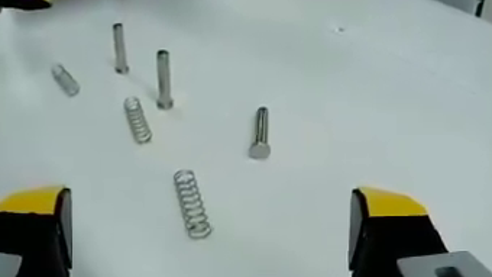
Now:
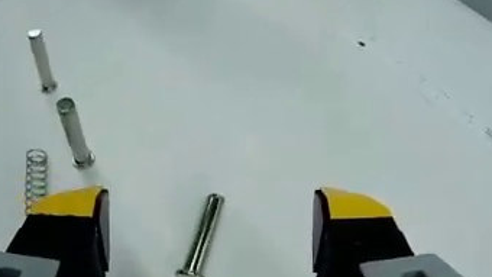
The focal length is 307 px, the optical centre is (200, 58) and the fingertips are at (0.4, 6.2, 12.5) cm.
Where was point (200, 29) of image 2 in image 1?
[222, 32]
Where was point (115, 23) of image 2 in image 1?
[156, 32]
